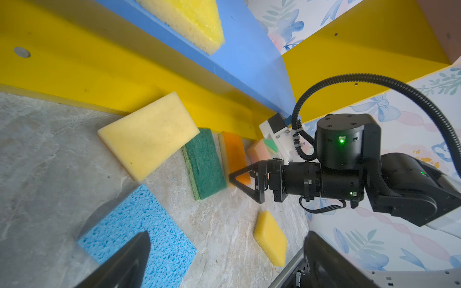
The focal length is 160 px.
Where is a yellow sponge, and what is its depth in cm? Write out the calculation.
Location: (268, 234)
Edge pixels: (257, 217), (285, 261)
Size in the image = √((285 - 257)² + (261 - 217)²) = 52 px
Actual size ≈ 12.1 cm
Depth = focal length · actual size / size in the image = 160 · 12.1 / 52 = 37.2 cm
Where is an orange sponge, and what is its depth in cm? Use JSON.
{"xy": [231, 144], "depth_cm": 37.0}
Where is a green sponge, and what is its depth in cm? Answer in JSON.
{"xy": [199, 149], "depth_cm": 28.8}
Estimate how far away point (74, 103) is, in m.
0.179
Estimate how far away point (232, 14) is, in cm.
23.9
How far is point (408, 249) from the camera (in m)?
0.539
